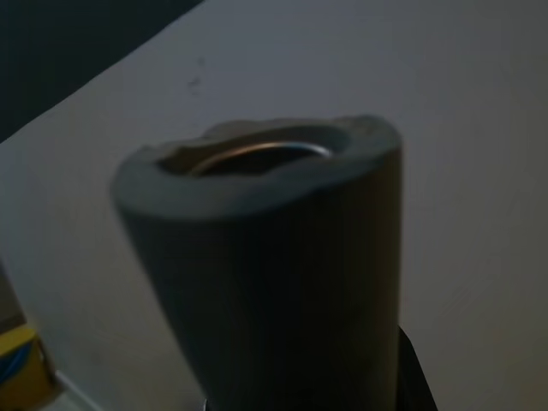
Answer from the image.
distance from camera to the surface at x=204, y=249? About 2.5 inches.
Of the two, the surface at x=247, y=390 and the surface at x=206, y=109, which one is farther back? The surface at x=206, y=109.
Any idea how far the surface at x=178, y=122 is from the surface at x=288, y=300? About 15.9 inches.
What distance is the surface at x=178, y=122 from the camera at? About 17.0 inches.
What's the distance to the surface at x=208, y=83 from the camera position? About 15.1 inches.
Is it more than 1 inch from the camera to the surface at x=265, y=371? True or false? True.
